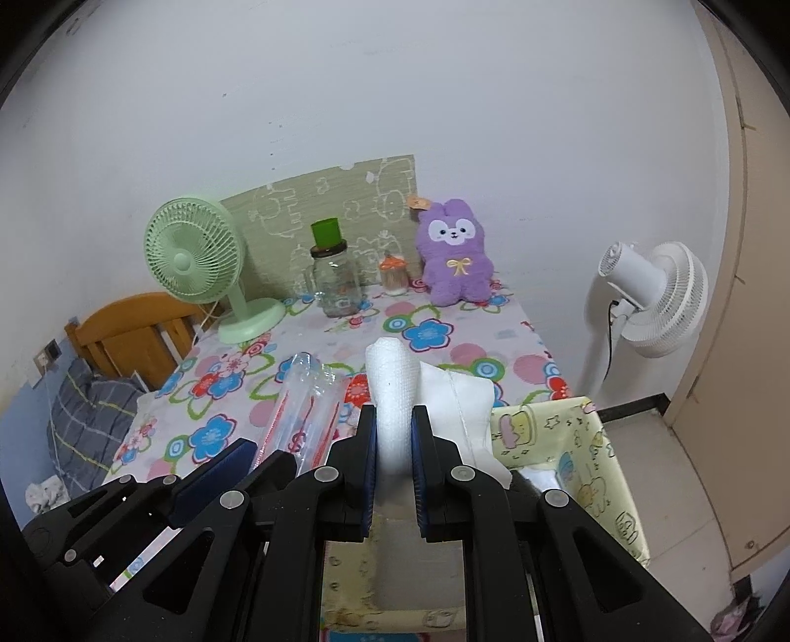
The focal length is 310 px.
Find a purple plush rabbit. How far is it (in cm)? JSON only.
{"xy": [454, 252], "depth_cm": 53.1}
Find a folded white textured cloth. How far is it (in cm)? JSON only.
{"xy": [389, 375], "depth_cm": 11.7}
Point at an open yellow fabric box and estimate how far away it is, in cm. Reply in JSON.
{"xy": [581, 444], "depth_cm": 19.9}
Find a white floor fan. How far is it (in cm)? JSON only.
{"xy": [652, 295], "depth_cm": 47.3}
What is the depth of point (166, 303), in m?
0.688
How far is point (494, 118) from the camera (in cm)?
48.0
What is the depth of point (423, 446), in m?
0.091
